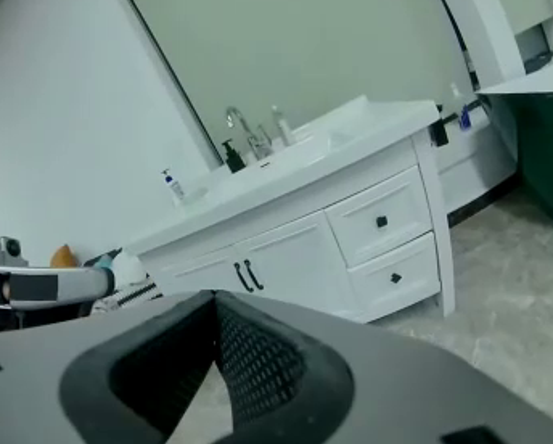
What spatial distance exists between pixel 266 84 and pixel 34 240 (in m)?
2.06

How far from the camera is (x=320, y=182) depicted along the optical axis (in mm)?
658

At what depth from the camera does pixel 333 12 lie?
959mm

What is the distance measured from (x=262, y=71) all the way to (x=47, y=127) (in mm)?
1346

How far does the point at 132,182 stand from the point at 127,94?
0.47 meters

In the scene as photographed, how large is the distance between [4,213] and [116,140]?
1472 mm

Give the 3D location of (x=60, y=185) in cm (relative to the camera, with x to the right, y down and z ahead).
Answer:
(-134.7, -17.4, 114.4)

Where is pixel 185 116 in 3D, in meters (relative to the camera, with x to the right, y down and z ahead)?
(-0.434, -0.510, 1.049)

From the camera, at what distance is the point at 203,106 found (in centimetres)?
114.8

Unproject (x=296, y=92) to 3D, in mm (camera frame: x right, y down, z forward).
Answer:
(125, -650, 1142)

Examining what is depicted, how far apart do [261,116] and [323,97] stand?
343 millimetres

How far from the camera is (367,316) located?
2.909 ft

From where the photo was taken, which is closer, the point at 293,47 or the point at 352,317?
the point at 352,317

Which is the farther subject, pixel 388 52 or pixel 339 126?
pixel 388 52

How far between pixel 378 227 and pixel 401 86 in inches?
35.65

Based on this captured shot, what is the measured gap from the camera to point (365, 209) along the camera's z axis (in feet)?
2.31

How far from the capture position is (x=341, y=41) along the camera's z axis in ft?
3.38

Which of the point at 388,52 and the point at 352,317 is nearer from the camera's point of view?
the point at 352,317

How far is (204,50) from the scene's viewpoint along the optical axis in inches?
39.83

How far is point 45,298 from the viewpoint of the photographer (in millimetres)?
133

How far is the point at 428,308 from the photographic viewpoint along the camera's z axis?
0.97 metres
